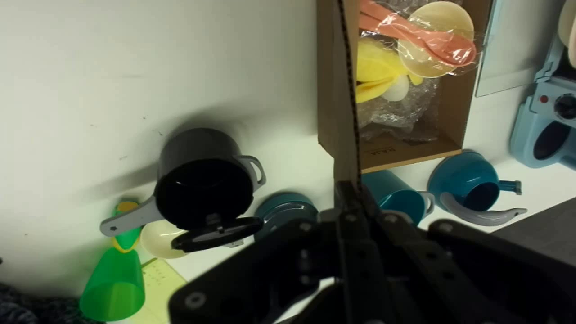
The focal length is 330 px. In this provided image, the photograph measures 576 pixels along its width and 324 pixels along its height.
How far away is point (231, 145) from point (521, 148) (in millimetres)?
547

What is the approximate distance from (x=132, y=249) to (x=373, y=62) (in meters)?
0.429

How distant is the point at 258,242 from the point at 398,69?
0.387 m

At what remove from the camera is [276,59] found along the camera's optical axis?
0.427 m

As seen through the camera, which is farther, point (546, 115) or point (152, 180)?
point (546, 115)

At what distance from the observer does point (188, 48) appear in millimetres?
389

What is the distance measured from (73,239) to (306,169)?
348 mm

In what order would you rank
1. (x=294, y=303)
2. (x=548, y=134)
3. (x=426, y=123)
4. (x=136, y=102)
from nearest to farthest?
(x=294, y=303) → (x=136, y=102) → (x=426, y=123) → (x=548, y=134)

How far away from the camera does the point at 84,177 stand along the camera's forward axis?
16.69 inches

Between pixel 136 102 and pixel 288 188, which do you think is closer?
pixel 136 102

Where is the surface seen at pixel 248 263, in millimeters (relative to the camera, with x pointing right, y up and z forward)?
(-12, -30, 101)

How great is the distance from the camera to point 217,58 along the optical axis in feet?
1.324

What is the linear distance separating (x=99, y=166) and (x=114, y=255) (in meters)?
0.135

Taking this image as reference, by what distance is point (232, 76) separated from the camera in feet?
1.378

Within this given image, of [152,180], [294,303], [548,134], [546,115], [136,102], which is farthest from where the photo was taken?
[548,134]

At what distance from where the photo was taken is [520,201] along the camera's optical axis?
0.760m

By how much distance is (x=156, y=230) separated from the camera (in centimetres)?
44.0

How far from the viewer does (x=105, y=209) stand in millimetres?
455

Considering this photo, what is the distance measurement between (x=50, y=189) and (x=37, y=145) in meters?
0.063

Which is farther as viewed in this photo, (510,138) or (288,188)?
(510,138)

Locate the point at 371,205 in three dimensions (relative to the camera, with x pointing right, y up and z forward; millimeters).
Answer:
(35, -18, 141)

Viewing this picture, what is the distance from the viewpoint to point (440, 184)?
1.989ft

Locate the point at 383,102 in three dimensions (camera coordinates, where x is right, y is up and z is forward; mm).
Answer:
(138, 89, 482)
